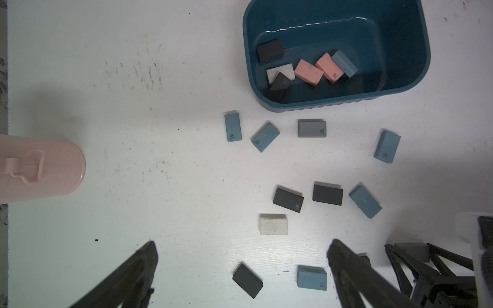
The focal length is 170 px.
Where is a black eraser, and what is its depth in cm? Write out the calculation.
Pixel: (269, 50)
Opposite edges: (257, 54), (283, 46)
Span in the image = √((283 - 257)² + (54 - 46)²) = 27 px
Physical span ≈ 4.5 cm
Depth = focal length × physical span / span in the image = 170 × 4.5 / 27 = 28.3 cm
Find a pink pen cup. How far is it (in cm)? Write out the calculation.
Pixel: (41, 166)
Opposite edges: (42, 140), (42, 197)
Span in the image = 197 - 140 = 57 px
Physical span ≈ 8.1 cm
Depth = focal length × physical span / span in the image = 170 × 8.1 / 57 = 24.2 cm
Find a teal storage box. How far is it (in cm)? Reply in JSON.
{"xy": [377, 30], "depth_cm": 29.2}
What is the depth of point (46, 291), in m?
0.299
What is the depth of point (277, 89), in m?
0.284
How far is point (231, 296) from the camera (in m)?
0.284
